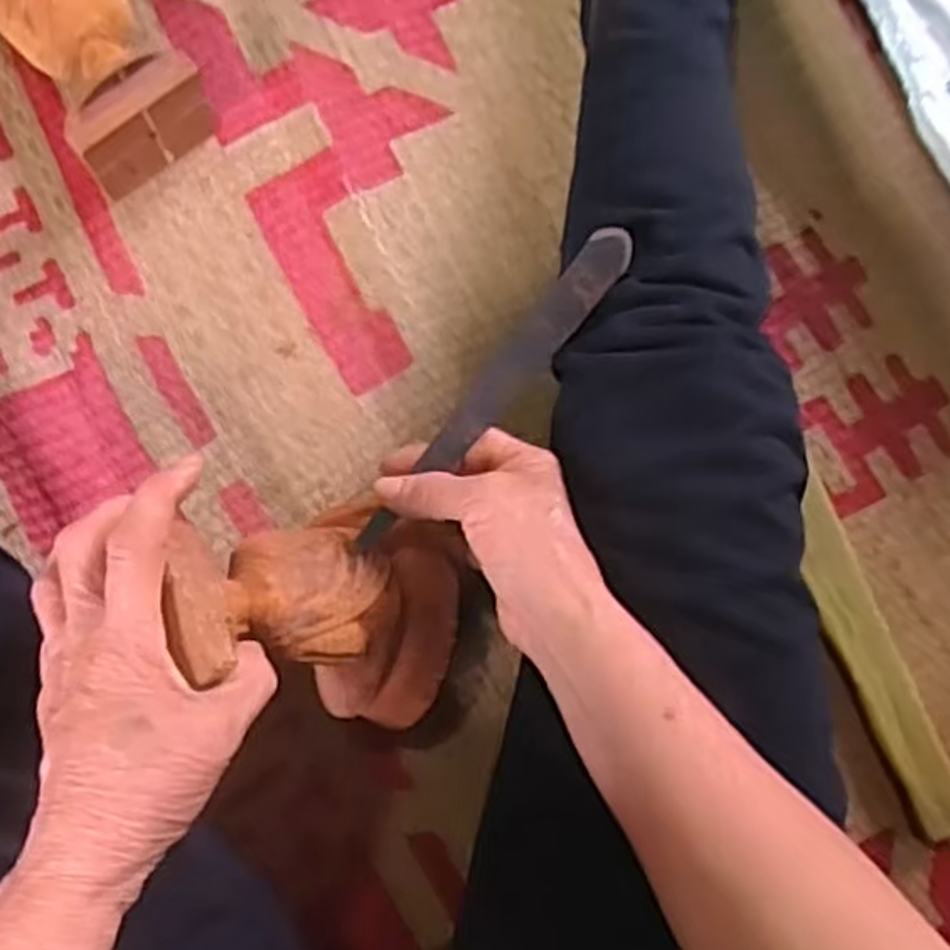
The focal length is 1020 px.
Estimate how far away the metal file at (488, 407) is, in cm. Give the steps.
Endpoints: (627, 231), (359, 553)
Actual size ≈ 20.1 cm
Apparent size = sqrt((627 - 359)^2 + (553 - 231)^2) = 419 px
Distance from the camera = focal length * actual size / apparent size = 1020 * 20.1 / 419 = 48.9 cm
